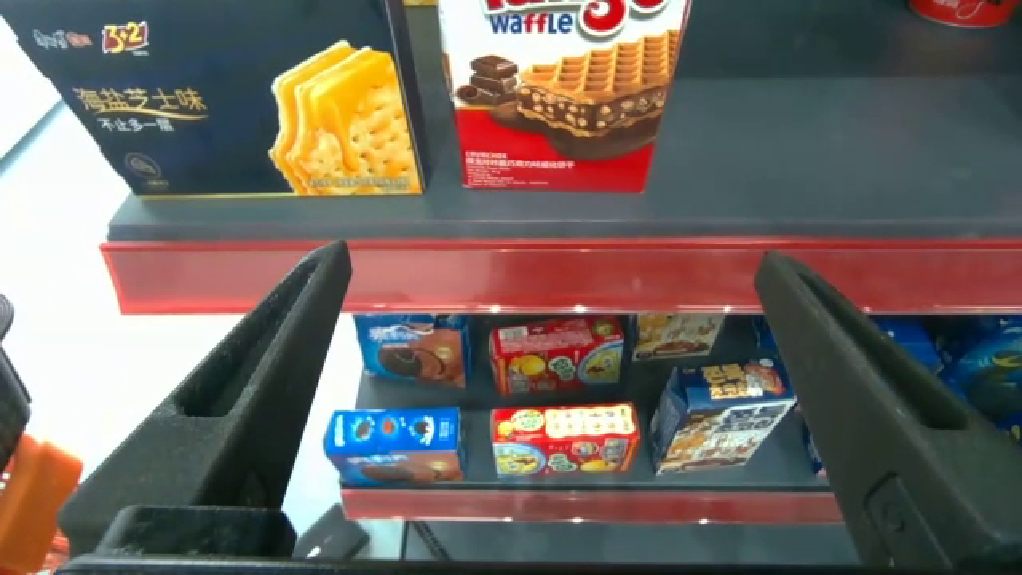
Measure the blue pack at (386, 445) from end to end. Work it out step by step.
Real size ≈ 12.5 cm
Endpoints: (324, 449), (458, 442)
Apparent size = √((458 − 324)² + (449 − 442)²) = 134 px
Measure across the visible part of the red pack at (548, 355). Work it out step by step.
Real size ≈ 13.6 cm
Endpoints: (491, 360), (622, 349)
Apparent size = √((622 − 491)² + (360 − 349)²) = 131 px
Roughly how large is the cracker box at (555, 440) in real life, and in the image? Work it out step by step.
Real size ≈ 13.3 cm
Endpoints: (494, 443), (639, 436)
Apparent size = √((639 − 494)² + (443 − 436)²) = 145 px
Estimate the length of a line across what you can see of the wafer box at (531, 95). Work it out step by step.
Real size ≈ 8.9 cm
Endpoints: (452, 95), (668, 95)
Apparent size = 668 − 452 = 216 px
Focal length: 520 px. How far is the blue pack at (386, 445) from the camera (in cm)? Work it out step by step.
Depth = focal length × real size / apparent size = 520 × 12.5 / 134 = 48.5 cm
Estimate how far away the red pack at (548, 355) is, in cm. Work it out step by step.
Depth = focal length × real size / apparent size = 520 × 13.6 / 131 = 54.0 cm
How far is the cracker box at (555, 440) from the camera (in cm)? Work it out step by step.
Depth = focal length × real size / apparent size = 520 × 13.3 / 145 = 47.7 cm
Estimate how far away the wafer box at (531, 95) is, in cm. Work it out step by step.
Depth = focal length × real size / apparent size = 520 × 8.9 / 216 = 21.4 cm
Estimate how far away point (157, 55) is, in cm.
20.4
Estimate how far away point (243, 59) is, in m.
0.205
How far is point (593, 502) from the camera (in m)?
0.518
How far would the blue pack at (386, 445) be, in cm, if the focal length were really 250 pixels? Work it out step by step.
Depth = focal length × real size / apparent size = 250 × 12.5 / 134 = 23.3 cm
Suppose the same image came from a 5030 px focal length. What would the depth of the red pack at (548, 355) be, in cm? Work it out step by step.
Depth = focal length × real size / apparent size = 5030 × 13.6 / 131 = 522.2 cm
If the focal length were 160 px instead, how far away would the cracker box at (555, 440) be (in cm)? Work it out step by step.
Depth = focal length × real size / apparent size = 160 × 13.3 / 145 = 14.7 cm
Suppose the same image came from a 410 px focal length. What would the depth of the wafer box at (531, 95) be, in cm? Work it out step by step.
Depth = focal length × real size / apparent size = 410 × 8.9 / 216 = 16.9 cm
